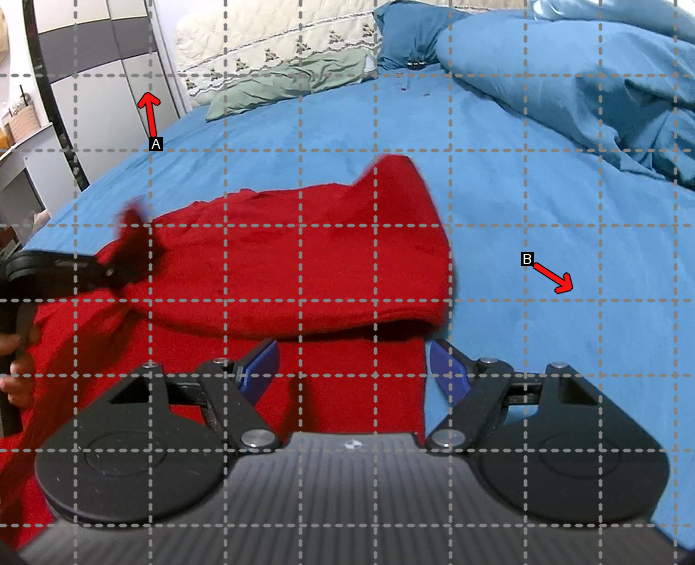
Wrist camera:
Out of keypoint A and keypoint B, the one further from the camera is keypoint A.
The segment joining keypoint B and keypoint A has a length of 189.1 cm.
